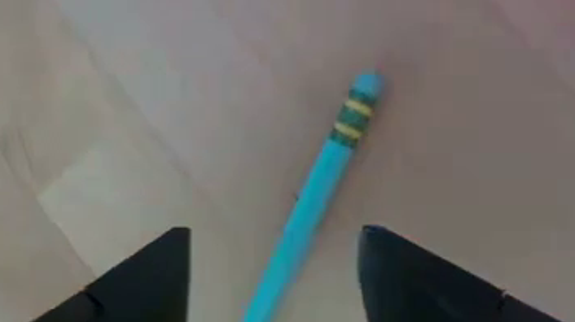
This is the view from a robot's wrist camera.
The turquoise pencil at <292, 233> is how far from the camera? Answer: Roughly 151 mm from the viewpoint.
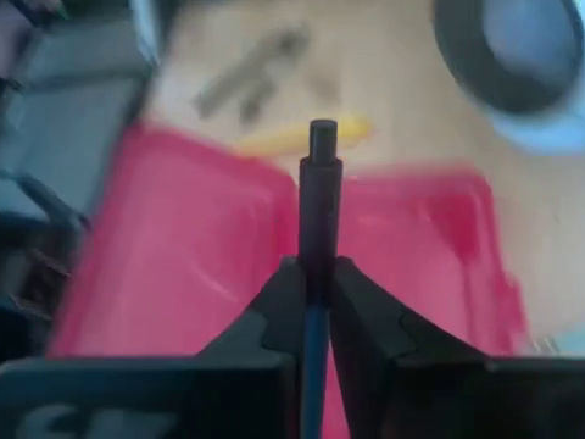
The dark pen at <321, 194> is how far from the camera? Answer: Roughly 91 mm from the viewpoint.
